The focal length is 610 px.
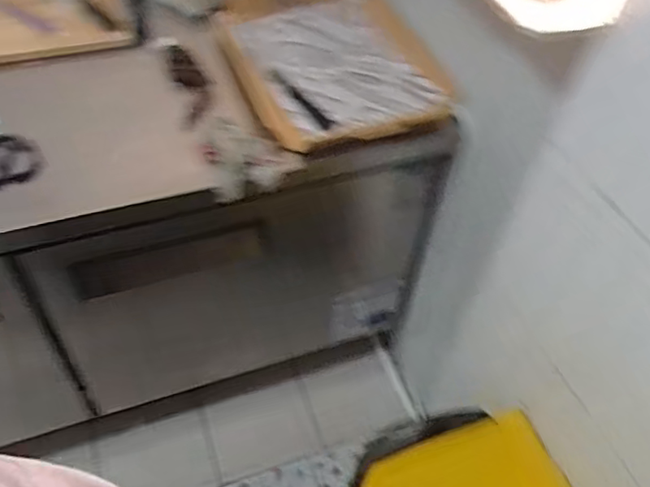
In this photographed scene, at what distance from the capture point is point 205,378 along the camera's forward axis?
4.230 feet

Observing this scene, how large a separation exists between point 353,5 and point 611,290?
66.6 cm

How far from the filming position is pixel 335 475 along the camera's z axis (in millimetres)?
1372

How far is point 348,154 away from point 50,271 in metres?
0.471

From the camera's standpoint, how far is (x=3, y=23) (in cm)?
100.9

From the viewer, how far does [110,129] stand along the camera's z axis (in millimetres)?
917

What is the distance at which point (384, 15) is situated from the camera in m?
1.073

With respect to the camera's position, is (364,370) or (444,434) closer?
(444,434)

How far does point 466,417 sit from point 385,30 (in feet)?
2.267

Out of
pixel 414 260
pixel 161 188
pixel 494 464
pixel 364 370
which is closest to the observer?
pixel 161 188

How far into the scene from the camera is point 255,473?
1370mm

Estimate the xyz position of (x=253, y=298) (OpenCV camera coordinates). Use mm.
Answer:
(-136, 104, 1152)

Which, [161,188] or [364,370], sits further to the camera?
[364,370]

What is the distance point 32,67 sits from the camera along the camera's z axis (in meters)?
0.974

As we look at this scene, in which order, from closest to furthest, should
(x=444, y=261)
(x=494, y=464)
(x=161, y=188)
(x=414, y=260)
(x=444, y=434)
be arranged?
(x=161, y=188)
(x=494, y=464)
(x=444, y=434)
(x=444, y=261)
(x=414, y=260)

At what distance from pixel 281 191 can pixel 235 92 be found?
7.34 inches

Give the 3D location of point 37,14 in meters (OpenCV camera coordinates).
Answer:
(-0.491, -0.392, 1.033)

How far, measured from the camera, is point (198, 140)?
88.5 cm

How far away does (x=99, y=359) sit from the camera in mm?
1129

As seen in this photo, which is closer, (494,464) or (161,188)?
(161,188)

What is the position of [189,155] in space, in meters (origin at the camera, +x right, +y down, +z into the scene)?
(-0.196, -0.128, 0.878)

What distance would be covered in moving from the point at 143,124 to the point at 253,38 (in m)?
0.282

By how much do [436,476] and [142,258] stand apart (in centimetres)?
55.9
